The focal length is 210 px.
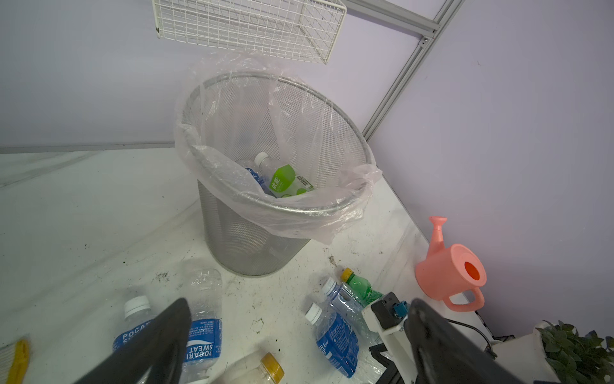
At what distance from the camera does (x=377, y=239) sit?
61.4cm

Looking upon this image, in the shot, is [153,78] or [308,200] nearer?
[308,200]

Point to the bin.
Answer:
(245, 239)

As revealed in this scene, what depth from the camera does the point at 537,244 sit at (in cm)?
51.6

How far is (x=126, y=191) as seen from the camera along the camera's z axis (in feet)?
1.50

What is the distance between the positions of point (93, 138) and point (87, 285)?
1.070ft

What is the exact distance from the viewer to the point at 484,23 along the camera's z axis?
0.55 metres

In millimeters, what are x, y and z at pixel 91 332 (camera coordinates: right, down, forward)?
(-315, 202, 323)

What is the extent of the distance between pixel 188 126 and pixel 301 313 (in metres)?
0.38

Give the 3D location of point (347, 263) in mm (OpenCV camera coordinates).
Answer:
(114, 174, 536)

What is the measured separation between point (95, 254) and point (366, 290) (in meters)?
0.51

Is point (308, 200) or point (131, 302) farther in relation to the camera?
point (131, 302)

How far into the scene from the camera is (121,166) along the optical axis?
1.598 feet

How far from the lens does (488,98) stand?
22.02 inches

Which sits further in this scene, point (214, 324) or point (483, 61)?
point (483, 61)

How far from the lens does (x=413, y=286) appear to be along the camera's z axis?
1.840 ft

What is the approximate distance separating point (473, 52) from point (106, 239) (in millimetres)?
937

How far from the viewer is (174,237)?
17.30 inches
